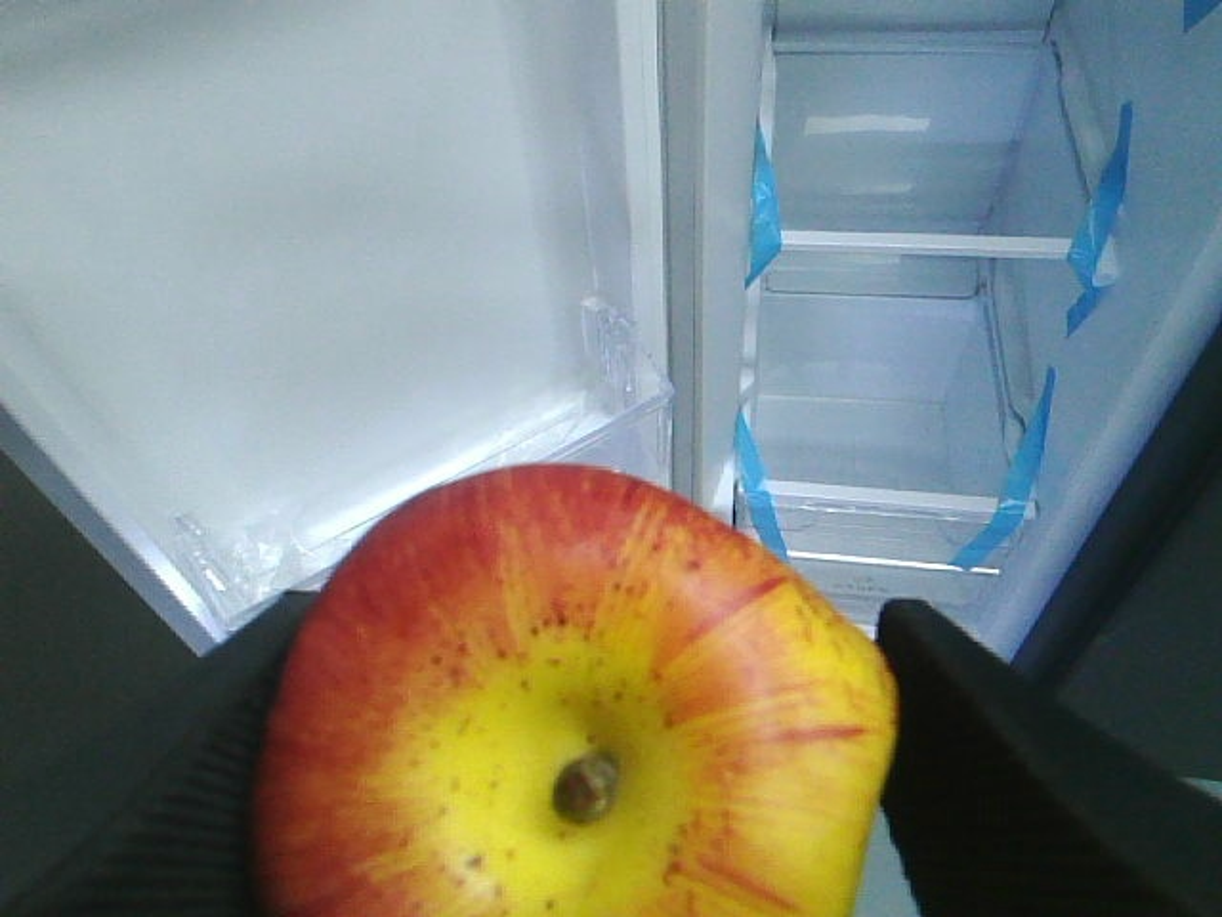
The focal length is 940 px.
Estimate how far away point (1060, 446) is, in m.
0.891
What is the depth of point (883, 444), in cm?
128.8
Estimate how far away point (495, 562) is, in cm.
9.3
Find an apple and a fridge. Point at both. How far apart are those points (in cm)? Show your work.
Apple: pixel (566, 702), depth ≈ 9.0 cm
Fridge: pixel (340, 258), depth ≈ 45.9 cm
Difference in the image plane ≈ 16.6 cm
Depth difference = 45.9 - 9.0 = 36.9 cm
Straight-line distance = sqrt(difference in the image plane^2 + depth difference^2) = sqrt(16.6^2 + 36.9^2) = 40.5 cm
